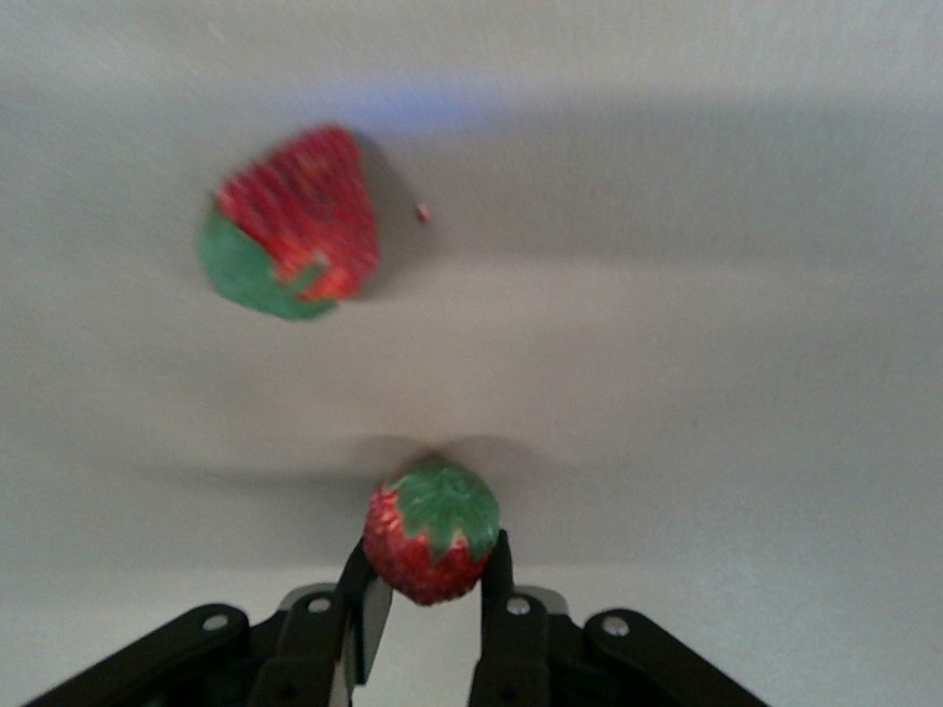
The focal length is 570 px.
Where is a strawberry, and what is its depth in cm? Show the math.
Pixel: (430, 530)
Opposite edges: (391, 585), (471, 472)
Span in the image = sqrt((471 - 391)^2 + (585 - 472)^2) = 138 px
Actual span: about 3.3 cm
Depth = focal length * actual span / span in the image = 570 * 3.3 / 138 = 13.6 cm
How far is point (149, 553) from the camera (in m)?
0.164
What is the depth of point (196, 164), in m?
0.119
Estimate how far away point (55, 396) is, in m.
0.141
